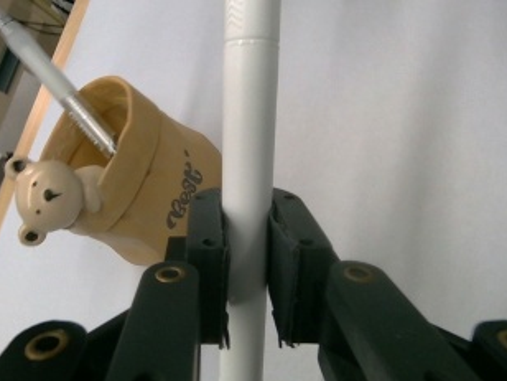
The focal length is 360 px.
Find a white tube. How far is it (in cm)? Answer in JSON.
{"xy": [251, 53], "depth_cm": 8.0}
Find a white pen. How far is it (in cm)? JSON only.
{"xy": [23, 45], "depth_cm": 17.6}
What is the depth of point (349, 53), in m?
0.19
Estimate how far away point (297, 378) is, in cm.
15.3
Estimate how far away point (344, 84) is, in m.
0.19
